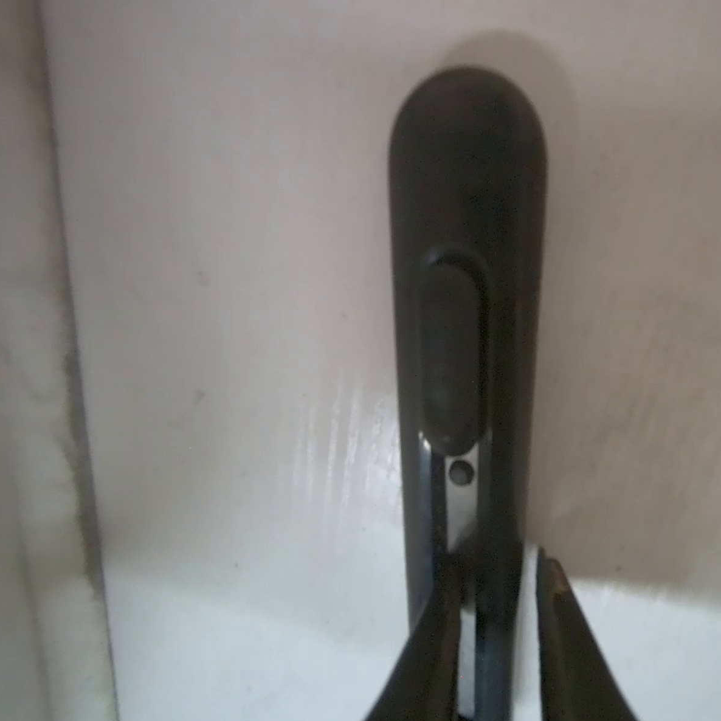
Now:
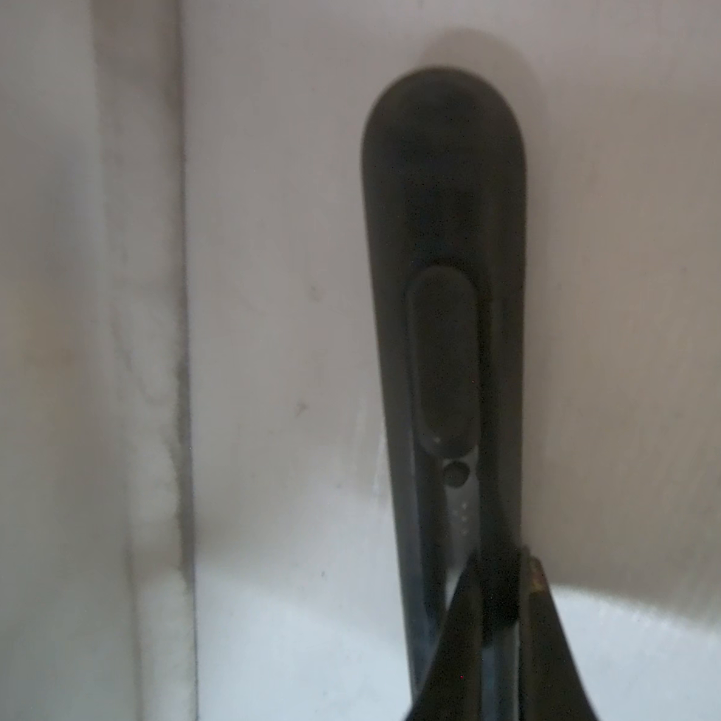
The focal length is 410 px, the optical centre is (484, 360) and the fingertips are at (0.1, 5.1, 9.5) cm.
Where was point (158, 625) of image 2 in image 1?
[65, 635]
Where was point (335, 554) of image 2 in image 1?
[248, 544]
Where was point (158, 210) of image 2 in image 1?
[30, 196]
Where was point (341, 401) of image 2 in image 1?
[239, 387]
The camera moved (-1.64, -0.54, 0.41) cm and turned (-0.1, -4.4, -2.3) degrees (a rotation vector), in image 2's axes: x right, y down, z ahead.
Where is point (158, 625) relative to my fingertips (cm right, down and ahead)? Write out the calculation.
Match in image 1: (65, 635)
Lens distortion: small
Without the rotation = (65, 635) rotated by (0.1, 4.4, 2.3) degrees = (116, 599)
Disparity in x = 116 − 158 = -42 px
Pixels from centre = 116 − 484 = -368 px
Depth = (focal length × move right − pixels from centre × move ahead) ÷ disparity = (410 × (-1.64) − (-368) × 0.41) ÷ (-42) = (-672.4 − (-150.88)) ÷ (-42) = -521.52 ÷ (-42) = 12.4 cm
Right of the camera ≈ -9.9 cm
Down from the camera ≈ 7.5 cm
From the fingertips = (right, down, depth) − fingertips = (-9.9, 7.5, 12.4) − (0.1, 5.1, 9.5) = (-10.0, 2.4, 2.9) cm
If I closed now, would that point be between the fingertips? no
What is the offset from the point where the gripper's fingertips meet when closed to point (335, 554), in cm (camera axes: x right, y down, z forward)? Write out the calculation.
Match in image 1: (248, 544)
Lens distortion: small
Without the rotation = (248, 544) rotated by (0.1, 4.4, 2.3) degrees = (282, 527)
Disparity in x = 282 − 335 = -53 px
Pixels from centre = 282 − 484 = -202 px
Depth = (focal length × move right − pixels from centre × move ahead) ÷ disparity = (410 × (-1.64) − (-202) × 0.41) ÷ (-53) = (-672.4 − (-82.82)) ÷ (-53) = -589.58 ÷ (-53) = 11.1 cm
Right of the camera ≈ -4.1 cm
Down from the camera ≈ 4.9 cm
From the fingertips = (right, down, depth) − fingertips = (-4.1, 4.9, 11.1) − (0.1, 5.1, 9.5) = (-4.2, -0.2, 1.6) cm
If I closed now, would that point be between the fingertips? maybe
